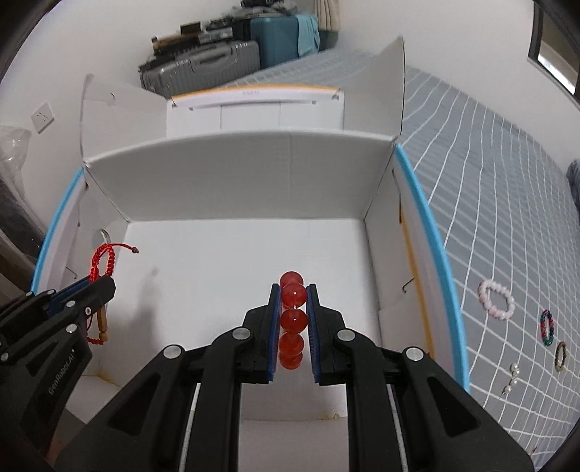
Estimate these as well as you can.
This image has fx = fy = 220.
Where along the depth axis is the surface at (364,387), counting from the camera?
1.9 in.
Where along the depth axis is the surface at (175,80), counting from the camera?
20.1 in.
Where along the depth axis is the surface at (170,162), counting from the camera?
7.1 in.
Where along the depth axis is the surface at (441,309), counting from the camera?
4.2 in.
Where along the depth axis is the surface at (252,250), counting from the camera?
9.5 in.
Where along the depth axis is the surface at (187,344), counting from the camera?
7.3 in.
How far off is the surface at (270,407) from whoever took this picture?
6.3 in.
how far away is the surface at (187,344) from the surface at (270,407)
4.0 in.
